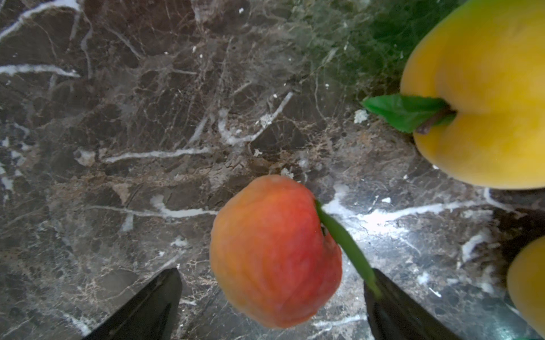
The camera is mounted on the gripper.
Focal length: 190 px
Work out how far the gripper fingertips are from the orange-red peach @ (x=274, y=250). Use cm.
3
